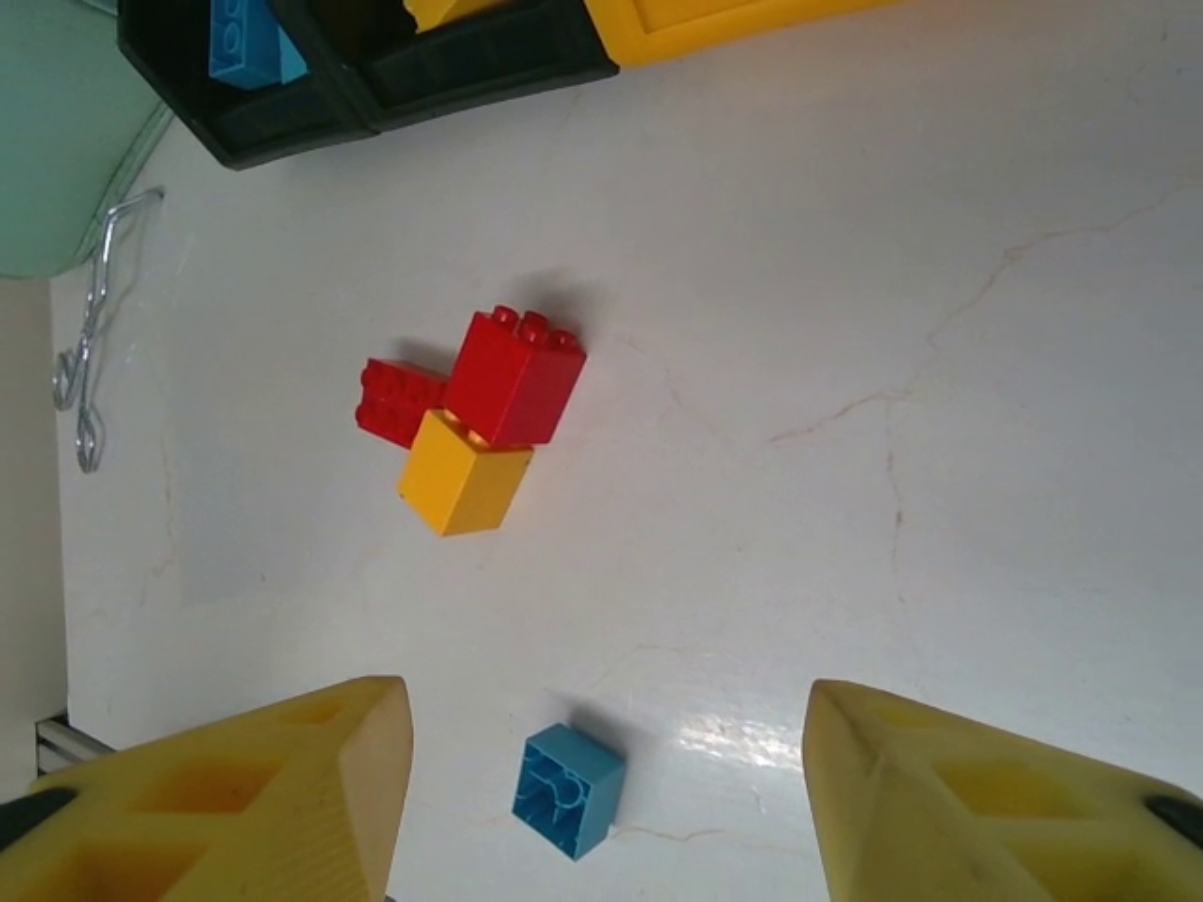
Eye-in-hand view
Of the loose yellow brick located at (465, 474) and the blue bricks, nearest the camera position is the loose yellow brick.
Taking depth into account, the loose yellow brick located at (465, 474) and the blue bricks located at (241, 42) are 232 mm apart.
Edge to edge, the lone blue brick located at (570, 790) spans 39 mm.
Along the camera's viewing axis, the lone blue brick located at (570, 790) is 271 mm out.
